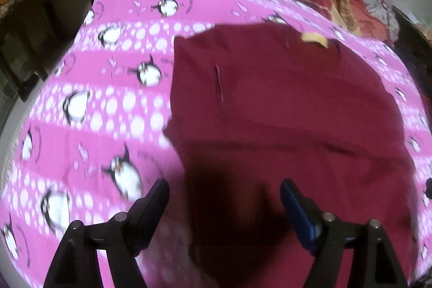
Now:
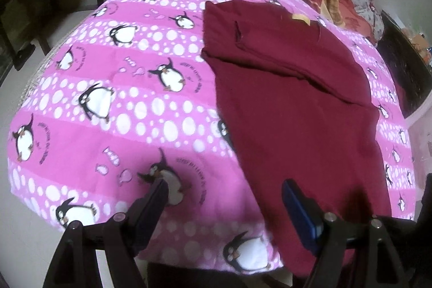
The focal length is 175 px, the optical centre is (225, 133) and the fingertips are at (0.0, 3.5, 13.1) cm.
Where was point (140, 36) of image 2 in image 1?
[92, 108]
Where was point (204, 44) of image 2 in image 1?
[171, 112]
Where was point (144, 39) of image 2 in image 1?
[97, 113]
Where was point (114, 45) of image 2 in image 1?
[67, 124]
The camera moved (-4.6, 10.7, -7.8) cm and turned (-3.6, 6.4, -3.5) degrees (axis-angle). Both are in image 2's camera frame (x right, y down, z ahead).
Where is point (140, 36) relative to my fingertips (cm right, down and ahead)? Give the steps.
In image 1: (92, 108)
Lens distortion: too large to triangulate
Estimated depth ≈ 23.2 cm
Right of the camera ≈ -14.0 cm
Down from the camera ≈ -16.0 cm
Offset = (right, down, depth) - fingertips = (-14.0, -16.0, 23.2) - (0.0, 3.5, 13.1) = (-14.0, -19.5, 10.1) cm
Between the fingers? no
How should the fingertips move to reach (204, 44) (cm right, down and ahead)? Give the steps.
In image 1: (171, 112)
Lens distortion: significant, but it mostly cancels in the depth
Corrected for the turn = (171, 112) rotated by (3.6, -6.4, 3.5) degrees = (150, 96)
Shift in x = 150 - 204 = -54 px
Pixels from centre = 150 - 225 = -75 px
Depth = (focal length * move right - pixels from centre * move ahead) / shift = (175 * (-4.6) - (-75) * (-7.8)) / (-54) = (-805 - 585) / (-54) = -1390 / (-54) = 25.7 cm
Right of the camera ≈ -3.3 cm
Down from the camera ≈ -14.6 cm
Offset = (right, down, depth) - fingertips = (-3.3, -14.6, 25.7) - (0.0, 3.5, 13.1) = (-3.3, -18.1, 12.6) cm
Between the fingers? no
